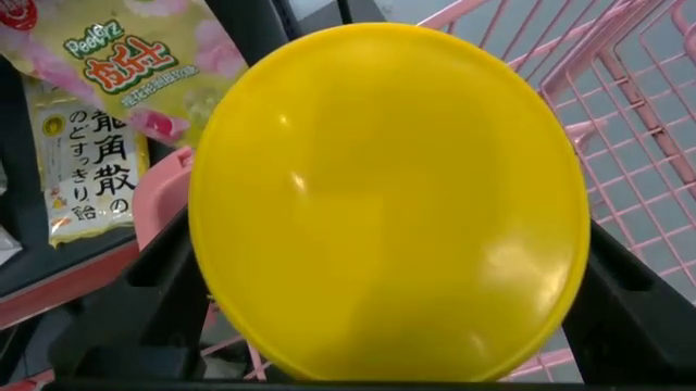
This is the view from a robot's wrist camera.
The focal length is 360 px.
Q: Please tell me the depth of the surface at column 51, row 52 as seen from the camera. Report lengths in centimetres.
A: 27.5
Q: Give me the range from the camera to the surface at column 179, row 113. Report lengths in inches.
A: 13.4
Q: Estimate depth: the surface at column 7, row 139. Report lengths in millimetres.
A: 453
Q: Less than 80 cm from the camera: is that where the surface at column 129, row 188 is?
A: Yes
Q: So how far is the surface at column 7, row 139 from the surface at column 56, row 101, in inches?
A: 4.0
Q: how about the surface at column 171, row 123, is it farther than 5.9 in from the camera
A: Yes
